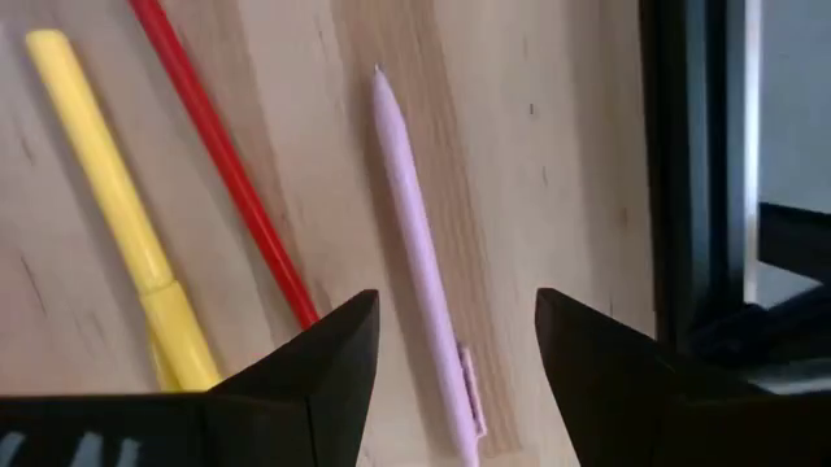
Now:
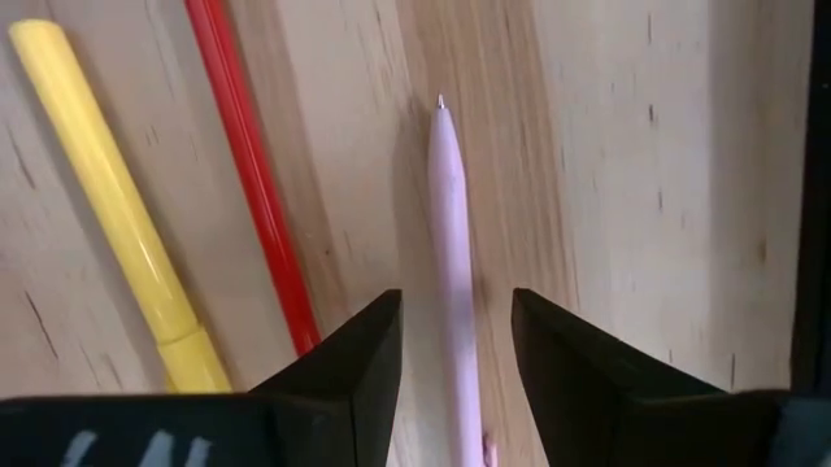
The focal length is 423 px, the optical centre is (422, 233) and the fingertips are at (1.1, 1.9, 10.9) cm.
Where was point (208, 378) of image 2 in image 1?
[181, 323]
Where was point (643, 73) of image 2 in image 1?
[522, 76]
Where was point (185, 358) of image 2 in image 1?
[162, 306]
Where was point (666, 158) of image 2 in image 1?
[545, 143]
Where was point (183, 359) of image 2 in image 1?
[160, 307]
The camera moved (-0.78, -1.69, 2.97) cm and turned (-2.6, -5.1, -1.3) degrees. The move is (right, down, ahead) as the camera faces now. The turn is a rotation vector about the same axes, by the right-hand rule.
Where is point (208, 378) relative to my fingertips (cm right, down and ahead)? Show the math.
Same point in image 1: (181, 323)
Lens distortion: small
Corrected for the turn = (181, 323) rotated by (2.6, 5.1, 1.3) degrees = (229, 295)
Disparity in y = 295 - 378 = -83 px
Pixels from centre = 295 - 233 = 62 px
Depth = (focal length * move down - pixels from centre * move ahead) / disparity = (423 * (-1.69) - 62 * 2.97) / (-83) = (-714.87 - 184.14) / (-83) = -899.01 / (-83) = 10.8 cm
Right of the camera = (x - centre x) * depth / focal length = (208 - 422) * 10.8 / 423 = -5.5 cm
Down from the camera = (y - centre y) * depth / focal length = (378 - 233) * 10.8 / 423 = 3.7 cm
Offset = (right, down, depth) - fingertips = (-5.5, 3.7, 10.8) - (1.1, 1.9, 10.9) = (-6.6, 1.8, -0.1) cm
Between the fingers? no
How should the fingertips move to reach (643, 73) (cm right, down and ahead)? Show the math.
Same point in image 1: (522, 76)
Lens distortion: small
Corrected for the turn = (522, 76) rotated by (2.6, 5.1, 1.3) degrees = (569, 52)
Disparity in x = 569 - 643 = -74 px
Pixels from centre = 569 - 422 = 147 px
Depth = (focal length * move right - pixels from centre * move ahead) / disparity = (423 * (-0.78) - 147 * 2.97) / (-74) = (-329.94 - 436.59) / (-74) = -766.53 / (-74) = 10.4 cm
Right of the camera = (x - centre x) * depth / focal length = (643 - 422) * 10.4 / 423 = 5.4 cm
Down from the camera = (y - centre y) * depth / focal length = (73 - 233) * 10.4 / 423 = -3.9 cm
Offset = (right, down, depth) - fingertips = (5.4, -3.9, 10.4) - (1.1, 1.9, 10.9) = (4.3, -5.8, -0.5) cm
Between the fingers? no
